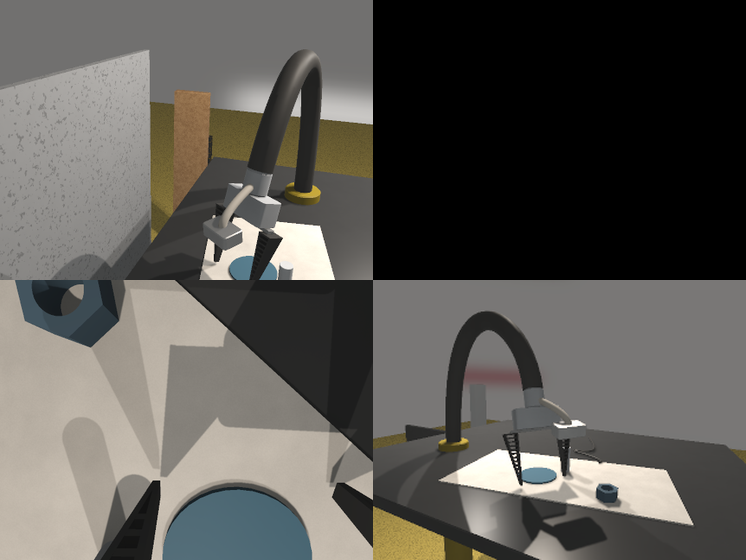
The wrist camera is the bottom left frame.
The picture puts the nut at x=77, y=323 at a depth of 9.4cm.
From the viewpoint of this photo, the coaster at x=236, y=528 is 11.9cm away.
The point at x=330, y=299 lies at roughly 11.0cm from the camera.
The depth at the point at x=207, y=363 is 11.4cm.
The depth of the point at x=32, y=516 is 12.9cm.
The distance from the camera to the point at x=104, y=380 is 11.7cm.
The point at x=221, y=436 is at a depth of 11.8cm.
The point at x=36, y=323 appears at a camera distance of 9.5cm.
